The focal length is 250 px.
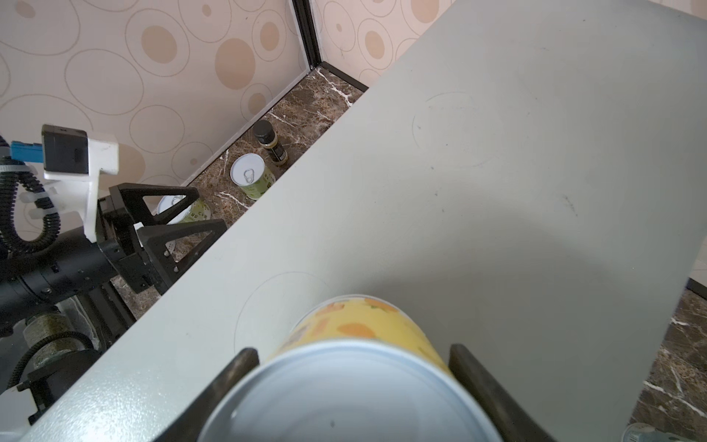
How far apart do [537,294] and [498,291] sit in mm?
19

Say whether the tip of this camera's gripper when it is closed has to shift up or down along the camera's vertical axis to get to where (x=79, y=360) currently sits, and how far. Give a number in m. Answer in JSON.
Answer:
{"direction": "down", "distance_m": 0.139}

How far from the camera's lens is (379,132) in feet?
0.570

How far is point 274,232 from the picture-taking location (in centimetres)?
15.5

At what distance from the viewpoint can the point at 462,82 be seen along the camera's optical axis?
18.2 centimetres

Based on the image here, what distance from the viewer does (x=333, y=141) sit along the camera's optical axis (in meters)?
0.175

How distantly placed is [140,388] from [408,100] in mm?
230

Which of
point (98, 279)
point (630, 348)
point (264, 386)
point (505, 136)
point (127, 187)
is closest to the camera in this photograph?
point (264, 386)

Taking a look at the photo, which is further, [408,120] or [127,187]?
[127,187]

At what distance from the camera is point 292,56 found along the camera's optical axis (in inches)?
27.70

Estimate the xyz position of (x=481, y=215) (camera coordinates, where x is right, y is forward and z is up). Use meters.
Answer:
(0.076, 0.147, 0.002)

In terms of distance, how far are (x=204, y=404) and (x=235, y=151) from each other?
650 mm

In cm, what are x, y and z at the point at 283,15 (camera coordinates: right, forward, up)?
(-17.4, 61.7, 47.6)

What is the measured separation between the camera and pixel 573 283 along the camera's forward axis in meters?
0.129

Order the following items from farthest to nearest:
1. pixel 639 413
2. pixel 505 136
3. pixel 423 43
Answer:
pixel 639 413
pixel 423 43
pixel 505 136

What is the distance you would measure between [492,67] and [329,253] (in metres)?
0.175

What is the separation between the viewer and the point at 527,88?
0.574ft

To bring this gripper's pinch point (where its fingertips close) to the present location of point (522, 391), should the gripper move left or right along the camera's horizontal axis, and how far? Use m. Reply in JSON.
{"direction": "right", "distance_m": 0.080}

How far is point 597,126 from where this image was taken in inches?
6.29

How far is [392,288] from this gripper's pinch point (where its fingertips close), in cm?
5.0

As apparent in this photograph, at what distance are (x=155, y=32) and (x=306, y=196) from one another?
0.535 metres

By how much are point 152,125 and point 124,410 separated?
0.581m

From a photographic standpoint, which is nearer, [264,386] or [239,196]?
[264,386]

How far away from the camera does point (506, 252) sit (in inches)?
5.43

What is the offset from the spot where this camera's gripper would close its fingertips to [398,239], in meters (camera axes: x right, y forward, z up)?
(0.028, 0.052, 0.039)

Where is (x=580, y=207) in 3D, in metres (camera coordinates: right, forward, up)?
(0.131, 0.143, 0.006)

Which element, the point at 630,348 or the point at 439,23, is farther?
the point at 439,23
